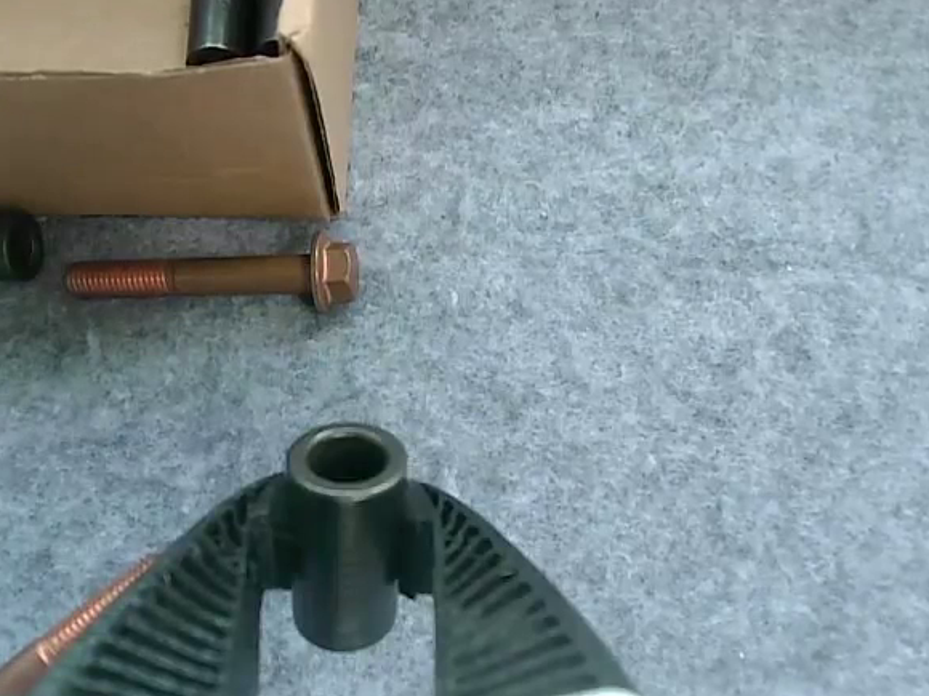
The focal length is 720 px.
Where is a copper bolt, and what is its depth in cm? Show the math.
Location: (325, 272)
Edge pixels: (68, 272), (357, 272)
Size in the image = 357 - 68 = 289 px
True size ≈ 7.3 cm
Distance from the camera = focal length · true size / size in the image = 720 · 7.3 / 289 = 18.2 cm
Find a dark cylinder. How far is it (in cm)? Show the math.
Location: (346, 468)
Edge pixels: (297, 537), (399, 537)
Size in the image = 399 - 297 = 102 px
True size ≈ 1.6 cm
Distance from the camera = focal length · true size / size in the image = 720 · 1.6 / 102 = 11.3 cm
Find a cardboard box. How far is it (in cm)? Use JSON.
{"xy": [55, 100], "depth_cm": 14.1}
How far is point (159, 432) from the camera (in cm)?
18.5
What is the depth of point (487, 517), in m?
0.172
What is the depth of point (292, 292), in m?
0.183
